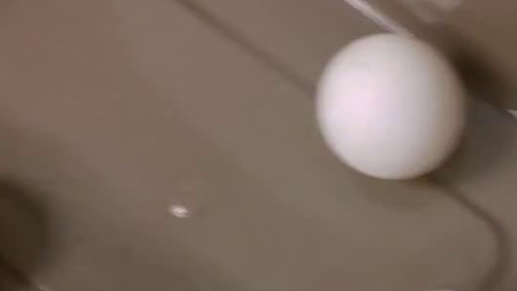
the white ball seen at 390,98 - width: 1.7 in.
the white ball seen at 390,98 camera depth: 9.2 in.
